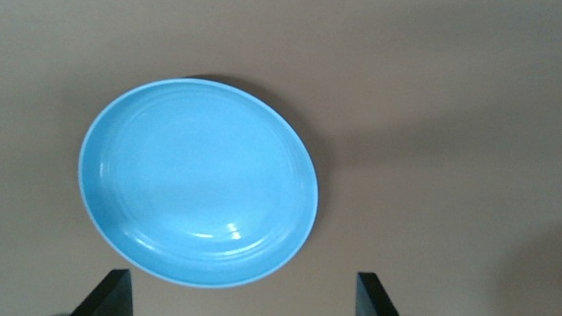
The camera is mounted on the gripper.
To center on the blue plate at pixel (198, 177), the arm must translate left.
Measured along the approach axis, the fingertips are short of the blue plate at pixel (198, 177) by 16.9 cm.
